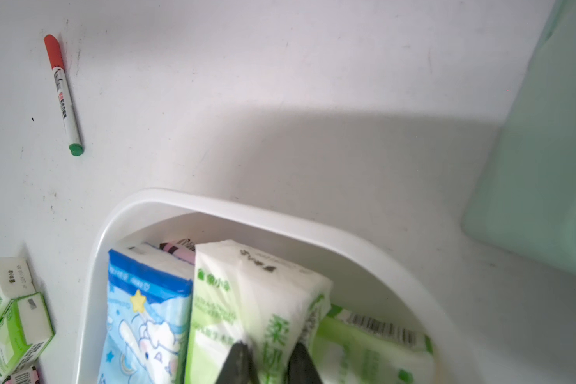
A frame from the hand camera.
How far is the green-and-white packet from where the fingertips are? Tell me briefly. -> The green-and-white packet is 2.6 cm away.
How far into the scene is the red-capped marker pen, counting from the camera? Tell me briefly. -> It's about 26.1 cm away.
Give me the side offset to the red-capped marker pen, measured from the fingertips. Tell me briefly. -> From here, 20.0 cm to the left.
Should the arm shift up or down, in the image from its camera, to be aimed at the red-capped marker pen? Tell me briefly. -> That's a move up.
